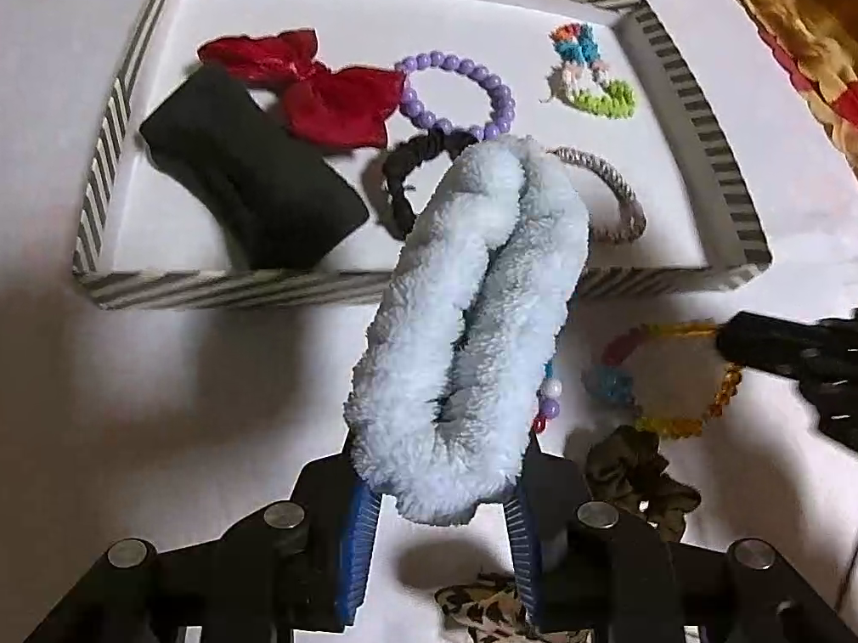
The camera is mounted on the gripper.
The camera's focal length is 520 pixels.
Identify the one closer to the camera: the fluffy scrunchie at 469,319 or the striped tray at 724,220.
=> fluffy scrunchie
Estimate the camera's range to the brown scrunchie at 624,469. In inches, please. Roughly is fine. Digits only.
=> 8
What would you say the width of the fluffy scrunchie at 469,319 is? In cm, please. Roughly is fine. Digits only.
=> 3
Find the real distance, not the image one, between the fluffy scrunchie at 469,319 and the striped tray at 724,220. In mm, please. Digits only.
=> 241
